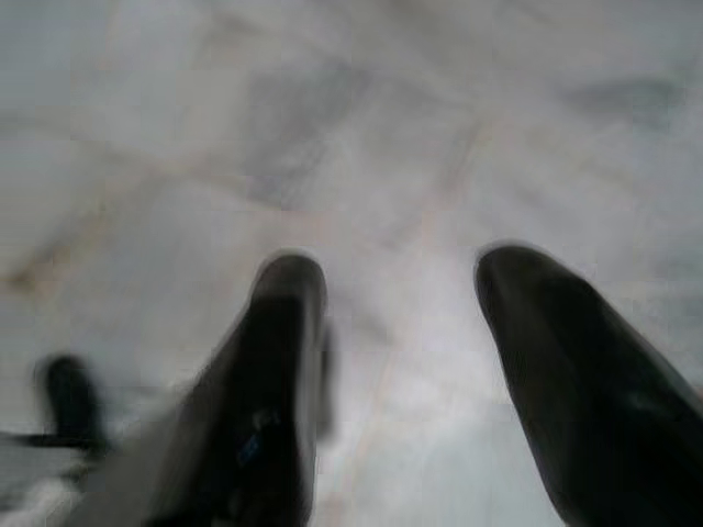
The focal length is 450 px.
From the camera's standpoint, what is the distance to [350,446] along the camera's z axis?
63.6 centimetres

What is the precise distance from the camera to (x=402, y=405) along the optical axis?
64.0 cm

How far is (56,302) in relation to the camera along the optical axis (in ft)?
2.068

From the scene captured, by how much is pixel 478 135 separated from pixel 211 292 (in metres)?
0.466

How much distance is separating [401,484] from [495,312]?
629 mm

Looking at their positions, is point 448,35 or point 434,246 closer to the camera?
point 434,246

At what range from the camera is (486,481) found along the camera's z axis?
638 mm

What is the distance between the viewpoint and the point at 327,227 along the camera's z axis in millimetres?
652

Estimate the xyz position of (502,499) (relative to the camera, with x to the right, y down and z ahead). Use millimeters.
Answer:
(215, 343, 638)

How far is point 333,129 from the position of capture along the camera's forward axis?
0.663 metres

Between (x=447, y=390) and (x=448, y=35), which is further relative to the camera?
(x=448, y=35)

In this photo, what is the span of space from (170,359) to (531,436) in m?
0.638

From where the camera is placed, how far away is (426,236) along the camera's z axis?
2.152 ft

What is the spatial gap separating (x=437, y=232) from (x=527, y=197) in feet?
0.501

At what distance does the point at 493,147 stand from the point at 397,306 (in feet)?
0.945

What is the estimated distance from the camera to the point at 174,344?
0.637 meters

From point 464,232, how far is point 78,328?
22.63 inches

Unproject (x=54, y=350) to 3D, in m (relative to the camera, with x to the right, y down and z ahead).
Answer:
(-0.425, 0.127, 0.626)

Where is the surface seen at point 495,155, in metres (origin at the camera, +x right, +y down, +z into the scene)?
(0.219, -0.163, 0.679)

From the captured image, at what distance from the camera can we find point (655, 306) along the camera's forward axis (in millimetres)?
676
